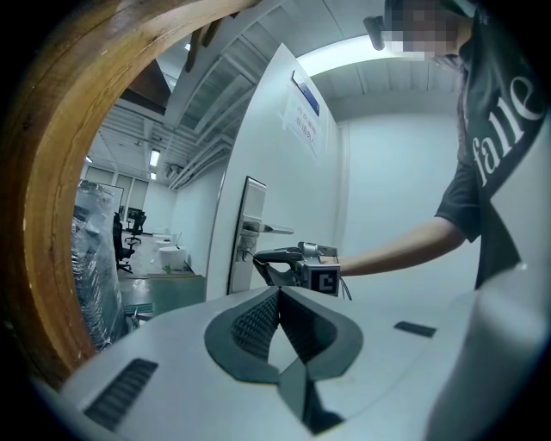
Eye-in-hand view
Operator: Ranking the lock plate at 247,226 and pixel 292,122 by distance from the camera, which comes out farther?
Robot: Pixel 292,122.
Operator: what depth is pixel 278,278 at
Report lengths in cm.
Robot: 28 centimetres.
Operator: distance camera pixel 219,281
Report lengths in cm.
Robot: 30 centimetres.
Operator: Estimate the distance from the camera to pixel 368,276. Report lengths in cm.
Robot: 78 centimetres.
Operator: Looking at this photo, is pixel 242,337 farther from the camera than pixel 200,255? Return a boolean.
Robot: False
